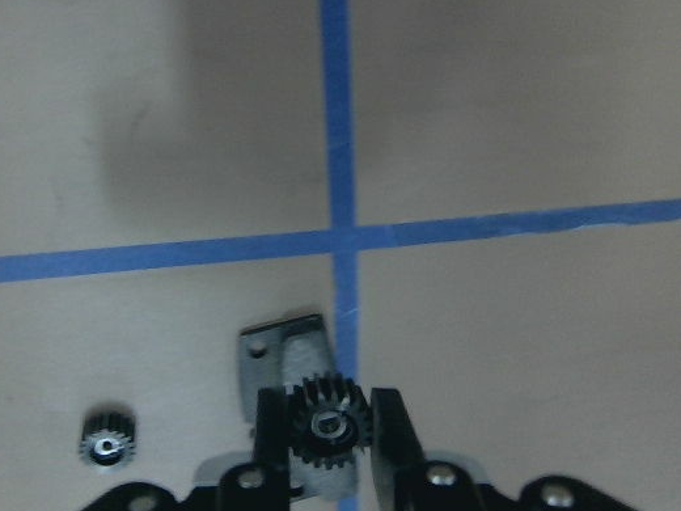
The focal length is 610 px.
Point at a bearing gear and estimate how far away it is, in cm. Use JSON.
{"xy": [328, 408], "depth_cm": 14.5}
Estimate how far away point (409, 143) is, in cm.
21.7
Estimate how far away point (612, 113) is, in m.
0.227
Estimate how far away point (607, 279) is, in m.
0.253
